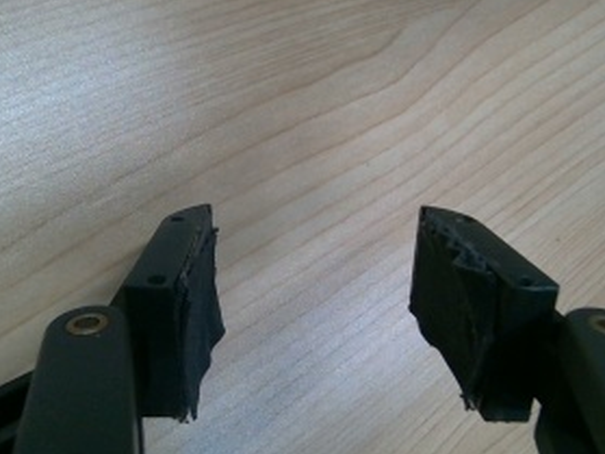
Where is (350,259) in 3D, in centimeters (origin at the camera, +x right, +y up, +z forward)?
(1.3, -0.9, 13.5)

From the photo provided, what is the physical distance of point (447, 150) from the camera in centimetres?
15.3

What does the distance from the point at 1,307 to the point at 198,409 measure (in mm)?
51

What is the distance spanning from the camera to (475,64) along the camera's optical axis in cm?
15.8

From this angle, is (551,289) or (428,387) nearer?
(551,289)

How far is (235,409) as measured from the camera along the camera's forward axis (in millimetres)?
119

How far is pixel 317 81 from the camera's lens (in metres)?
0.130

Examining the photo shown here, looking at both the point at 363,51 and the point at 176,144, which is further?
the point at 363,51

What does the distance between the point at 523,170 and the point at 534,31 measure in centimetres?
4.9

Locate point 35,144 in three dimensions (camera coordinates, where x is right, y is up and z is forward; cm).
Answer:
(-5.7, 1.8, 9.7)

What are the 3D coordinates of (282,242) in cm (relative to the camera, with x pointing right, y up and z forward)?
(-0.5, -0.4, 12.5)

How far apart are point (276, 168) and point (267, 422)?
0.220ft

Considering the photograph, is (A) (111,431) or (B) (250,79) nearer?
(A) (111,431)

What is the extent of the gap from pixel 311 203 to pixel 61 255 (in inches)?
2.51

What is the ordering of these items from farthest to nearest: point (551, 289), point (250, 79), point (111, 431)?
1. point (250, 79)
2. point (551, 289)
3. point (111, 431)

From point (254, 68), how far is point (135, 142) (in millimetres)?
37

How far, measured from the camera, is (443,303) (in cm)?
9.0

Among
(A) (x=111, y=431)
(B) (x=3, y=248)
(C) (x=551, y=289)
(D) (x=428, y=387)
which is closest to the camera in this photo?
(A) (x=111, y=431)

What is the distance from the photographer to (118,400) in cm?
5.3

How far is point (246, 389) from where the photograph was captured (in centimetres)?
12.0

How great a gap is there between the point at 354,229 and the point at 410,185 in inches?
0.95

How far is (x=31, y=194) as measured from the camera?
9.7 cm

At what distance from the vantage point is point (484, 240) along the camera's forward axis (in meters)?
0.086
